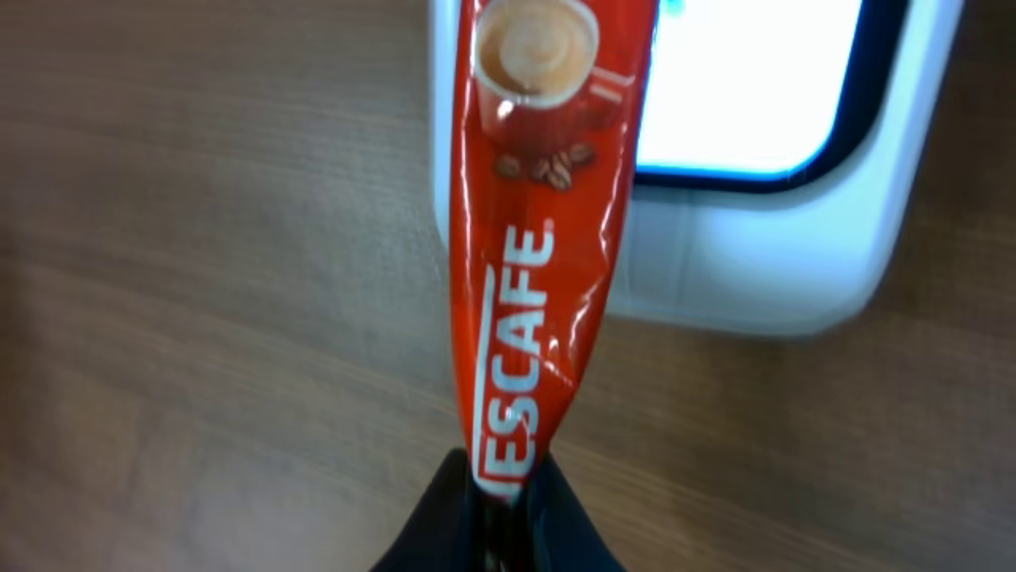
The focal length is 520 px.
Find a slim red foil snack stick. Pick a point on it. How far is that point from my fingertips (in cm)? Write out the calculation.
Where the fingertips would meet: pixel (502, 473), depth ≈ 9.5 cm
Slim red foil snack stick: pixel (551, 70), depth ≈ 6.9 cm
Forward = object depth - fingertip depth = 6.9 - 9.5 = -2.6 cm
Right of the fingertips ≈ 0.7 cm
Down from the fingertips ≈ -6.3 cm
Distance = √(forward² + right² + down²) = √((-2.6)² + 0.7² + (-6.3)²) = 6.9 cm
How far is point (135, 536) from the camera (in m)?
0.211
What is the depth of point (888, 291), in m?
0.135
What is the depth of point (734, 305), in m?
0.141
